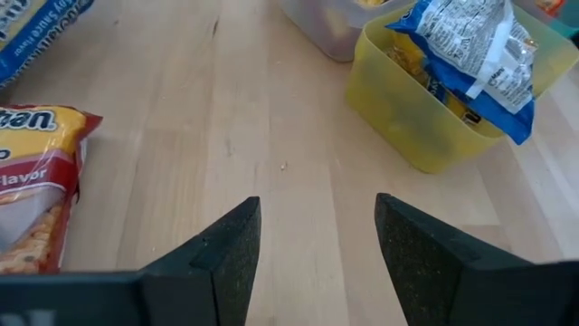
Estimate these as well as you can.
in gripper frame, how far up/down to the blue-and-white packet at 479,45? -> 6.1 centimeters up.
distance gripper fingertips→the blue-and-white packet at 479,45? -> 17.1 centimeters.
